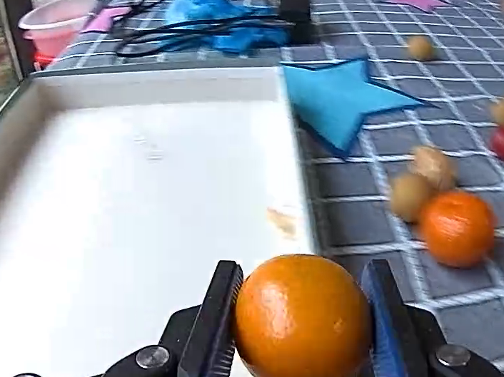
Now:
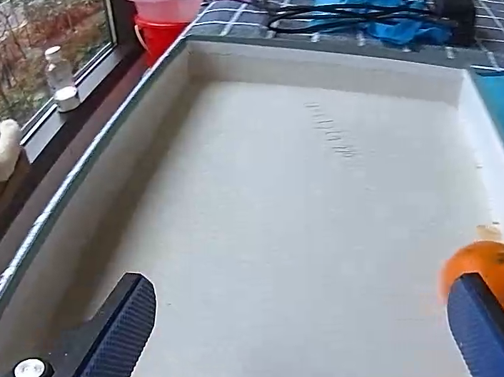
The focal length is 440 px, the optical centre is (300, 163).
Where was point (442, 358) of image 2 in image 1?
hidden
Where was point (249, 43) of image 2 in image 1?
[85, 73]
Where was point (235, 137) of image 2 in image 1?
[68, 159]
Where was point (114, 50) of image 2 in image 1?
hidden
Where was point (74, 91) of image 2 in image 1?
out of view
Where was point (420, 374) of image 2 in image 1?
hidden
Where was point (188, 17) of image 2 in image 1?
hidden
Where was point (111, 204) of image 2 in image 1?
out of view
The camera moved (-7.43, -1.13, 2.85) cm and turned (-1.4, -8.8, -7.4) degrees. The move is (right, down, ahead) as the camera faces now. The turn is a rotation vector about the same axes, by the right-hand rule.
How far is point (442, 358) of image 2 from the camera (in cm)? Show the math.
Match in image 1: hidden, so can't triangulate
Estimated depth ≈ 15.4 cm
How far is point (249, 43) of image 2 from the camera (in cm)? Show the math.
Match in image 1: (85, 73)
Lens distortion: too large to triangulate
Estimated depth ≈ 31.1 cm
